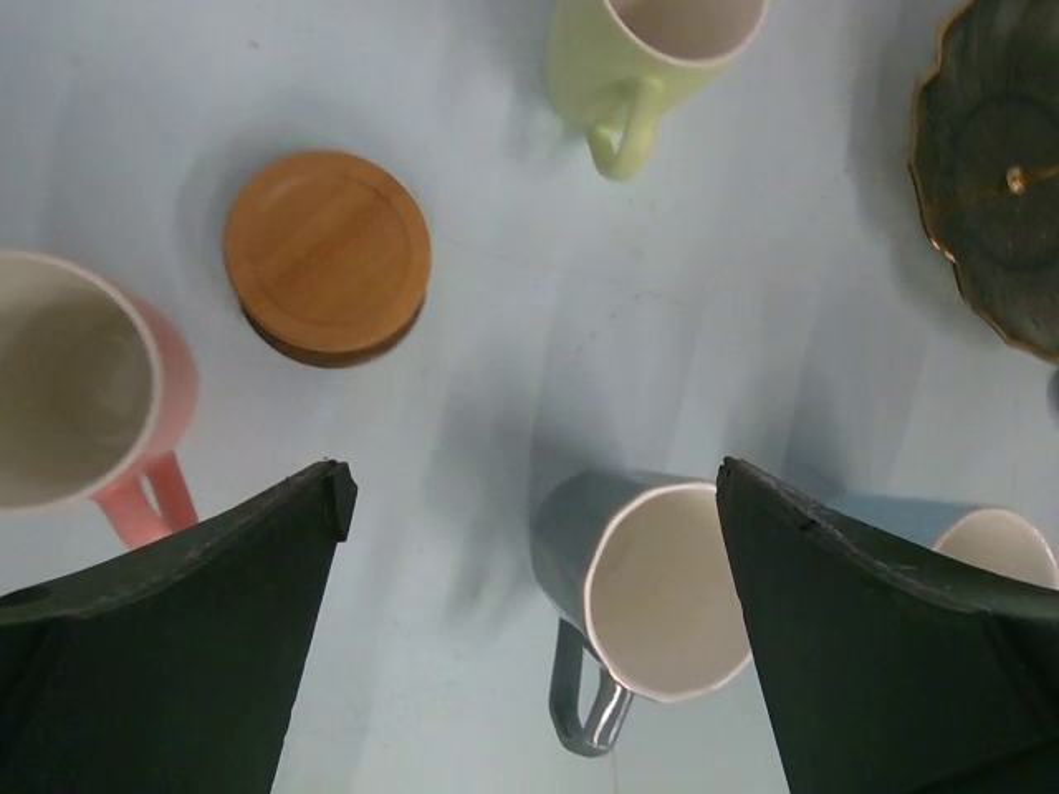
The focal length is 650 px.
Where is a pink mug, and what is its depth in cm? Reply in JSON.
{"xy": [96, 371], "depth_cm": 28.3}
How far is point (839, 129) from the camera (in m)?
0.40
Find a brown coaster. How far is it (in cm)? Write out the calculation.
Pixel: (325, 239)
Endpoints: (225, 259), (429, 259)
Apparent size = 429 − 225 = 204 px
Physical size ≈ 8.8 cm
Distance = focal length × physical size / apparent size = 650 × 8.8 / 204 = 28.0 cm
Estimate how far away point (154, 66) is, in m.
0.30
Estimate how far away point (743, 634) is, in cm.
26.0
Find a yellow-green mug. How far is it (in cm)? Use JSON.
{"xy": [626, 58], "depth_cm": 26.5}
